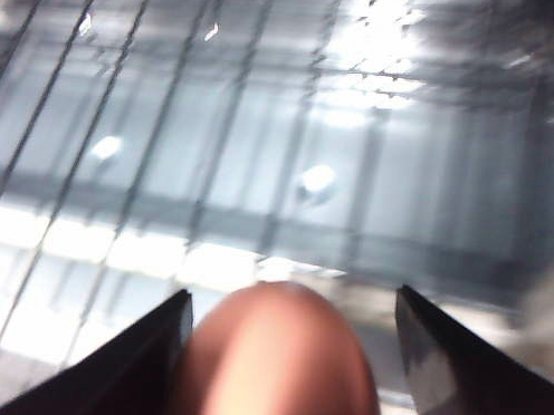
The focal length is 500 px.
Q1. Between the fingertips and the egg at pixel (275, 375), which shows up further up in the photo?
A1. the fingertips

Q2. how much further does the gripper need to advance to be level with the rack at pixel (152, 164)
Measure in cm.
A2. about 12.5 centimetres

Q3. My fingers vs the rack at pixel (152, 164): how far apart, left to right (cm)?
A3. left: 6.9 centimetres

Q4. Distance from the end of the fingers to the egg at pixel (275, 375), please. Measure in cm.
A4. about 3.4 centimetres

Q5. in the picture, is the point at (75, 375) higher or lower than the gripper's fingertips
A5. lower

